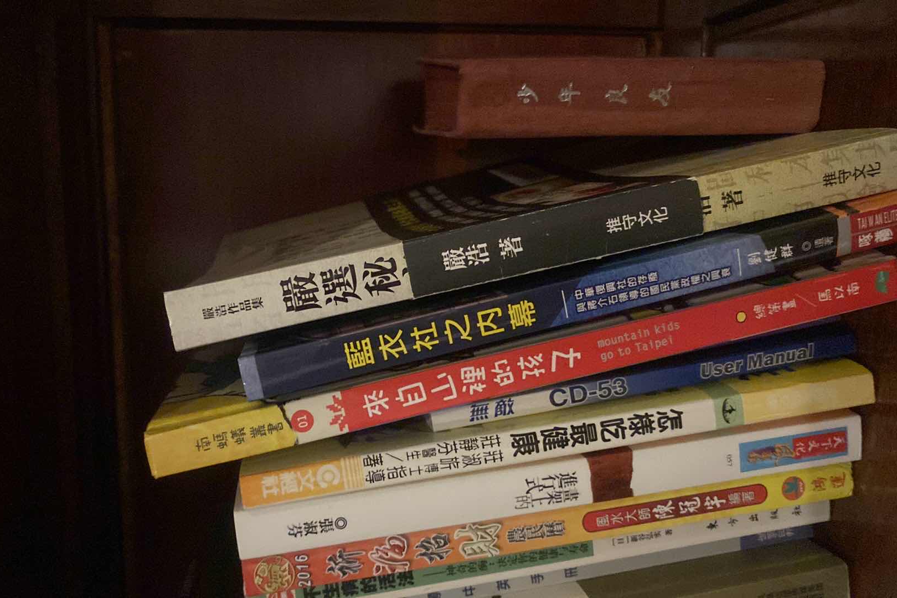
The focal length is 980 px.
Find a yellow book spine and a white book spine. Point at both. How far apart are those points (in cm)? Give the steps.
Yellow book spine: at (544, 531), depth ≈ 31.7 cm
White book spine: at (532, 486), depth ≈ 31.0 cm
Difference in the image plane ≈ 1.7 cm
Depth difference = 31.7 - 31.0 = 0.7 cm
Straight-line distance = √(difference in the image plane² + depth difference²) = √(1.7² + 0.7²) = 1.8 cm
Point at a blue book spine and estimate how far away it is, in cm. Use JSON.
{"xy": [527, 307], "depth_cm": 29.6}
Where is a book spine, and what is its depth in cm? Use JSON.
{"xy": [571, 432], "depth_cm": 30.9}
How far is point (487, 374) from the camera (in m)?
0.299
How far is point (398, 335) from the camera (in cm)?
29.2
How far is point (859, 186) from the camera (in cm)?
30.4
